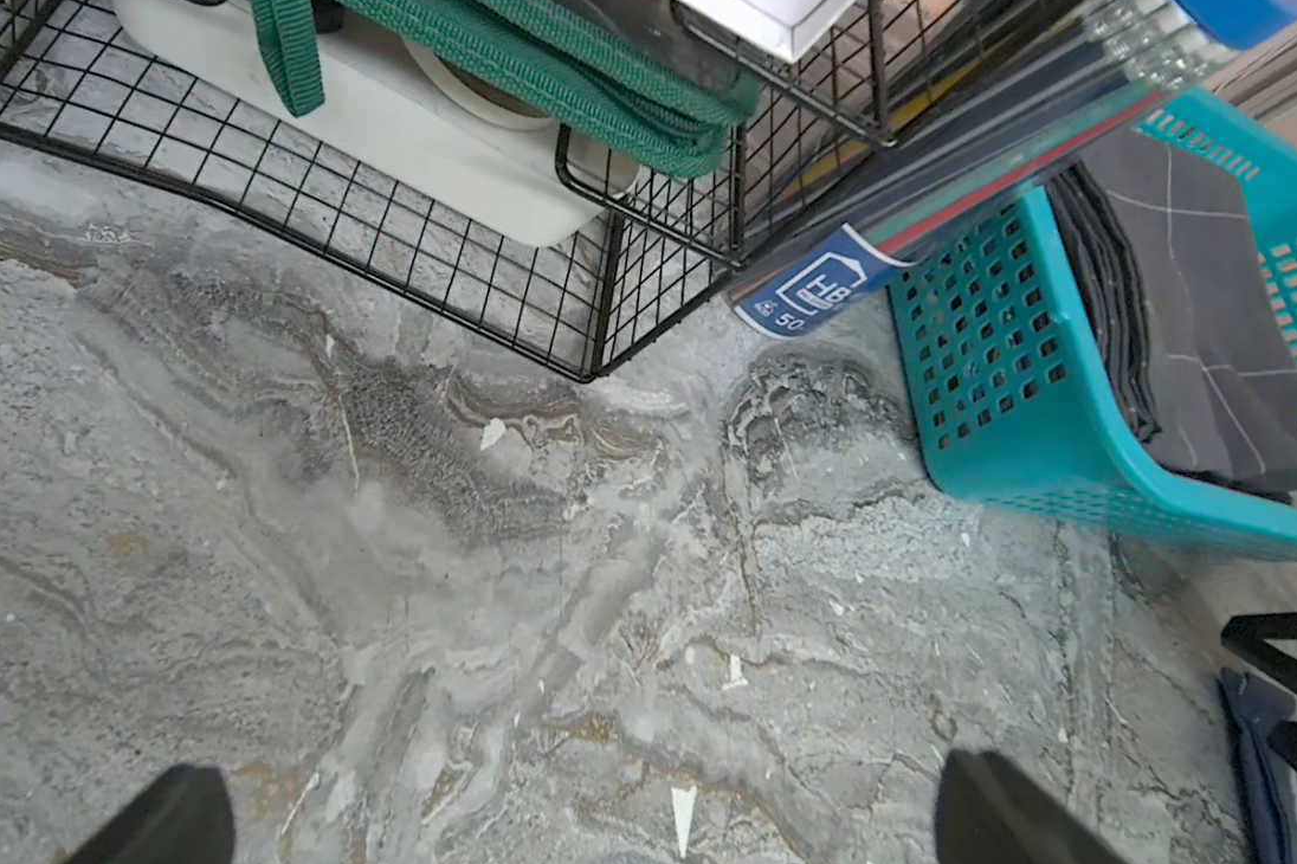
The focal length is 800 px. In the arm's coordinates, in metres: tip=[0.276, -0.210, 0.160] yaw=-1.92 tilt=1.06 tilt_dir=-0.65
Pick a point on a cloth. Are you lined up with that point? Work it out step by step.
Cloth: pixel (528, 13)
Going straight down, the gripper lands at: (322, 793)
Offset right in the picture ≈ 0.001 m
Offset up in the picture ≈ 0.159 m
Picture right, in the arm's axes = (cos(yaw), sin(yaw)) = (cos(-1.92), sin(-1.92)) = (-0.342, -0.940)
Picture up, in the arm's axes = (-sin(yaw), cos(yaw)) = (0.940, -0.342)
Move = offset right × picture right + offset up × picture up = 0.001 × (-0.342, -0.940) + 0.159 × (0.940, -0.342) = (0.149, -0.055) m
New position = tip + move = (0.276, -0.210) + (0.149, -0.055) = (0.425, -0.265) m
Distance to move = √(0.149² + (-0.055)²) = 0.159 m
Lined up (within 0.02 m)? 0.159 ≥ 0.02, so no
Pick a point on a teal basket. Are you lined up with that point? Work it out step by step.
Teal basket: pixel (1025, 438)
Going straight down, the gripper lands at: (322, 793)
Offset right in the picture ≈ 0.238 m
Offset up in the picture ≈ 0.114 m
Picture right, in the arm's axes = (cos(yaw), sin(yaw)) = (cos(-1.92), sin(-1.92)) = (-0.342, -0.940)
Picture up, in the arm's axes = (-sin(yaw), cos(yaw)) = (0.940, -0.342)
Move = offset right × picture right + offset up × picture up = 0.238 × (-0.342, -0.940) + 0.114 × (0.940, -0.342) = (0.026, -0.263) m
New position = tip + move = (0.276, -0.210) + (0.026, -0.263) = (0.302, -0.473) m
Distance to move = √(0.026² + (-0.263)²) = 0.264 m
Lined up (within 0.02 m)? 0.264 ≥ 0.02, so no
